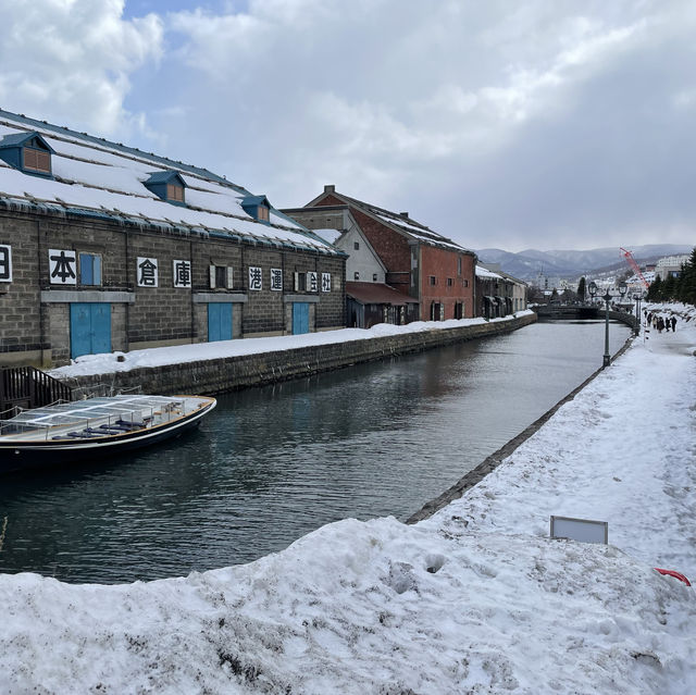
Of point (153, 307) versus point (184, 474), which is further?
point (153, 307)

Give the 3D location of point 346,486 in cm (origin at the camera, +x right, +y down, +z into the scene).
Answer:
(-4, 310, 1342)

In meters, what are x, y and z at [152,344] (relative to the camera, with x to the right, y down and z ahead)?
(-8.80, -0.15, 27.20)

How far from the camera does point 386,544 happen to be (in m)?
7.25

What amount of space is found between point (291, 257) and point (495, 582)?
107 feet

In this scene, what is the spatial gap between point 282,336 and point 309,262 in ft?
19.6

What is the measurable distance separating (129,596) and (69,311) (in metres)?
20.0

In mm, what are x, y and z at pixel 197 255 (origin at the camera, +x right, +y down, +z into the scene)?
(-7410, -4547, 29672)

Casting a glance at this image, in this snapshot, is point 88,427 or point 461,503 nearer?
point 461,503

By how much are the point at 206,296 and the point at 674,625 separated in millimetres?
27011

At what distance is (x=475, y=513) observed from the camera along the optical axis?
9133 millimetres

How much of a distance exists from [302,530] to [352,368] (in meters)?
24.6

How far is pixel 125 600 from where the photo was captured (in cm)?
529

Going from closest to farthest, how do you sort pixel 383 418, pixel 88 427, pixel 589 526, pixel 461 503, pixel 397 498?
pixel 589 526, pixel 461 503, pixel 397 498, pixel 88 427, pixel 383 418

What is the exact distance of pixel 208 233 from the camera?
97.9 ft

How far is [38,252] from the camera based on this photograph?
21734mm

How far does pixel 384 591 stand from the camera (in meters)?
6.25

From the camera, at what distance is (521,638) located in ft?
17.8

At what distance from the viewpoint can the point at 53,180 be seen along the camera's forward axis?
24.6 meters

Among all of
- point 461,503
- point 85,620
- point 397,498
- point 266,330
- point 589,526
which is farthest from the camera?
point 266,330

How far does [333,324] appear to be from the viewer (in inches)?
1693

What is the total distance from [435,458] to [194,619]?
11.1m

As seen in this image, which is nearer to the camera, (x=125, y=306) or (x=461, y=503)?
(x=461, y=503)
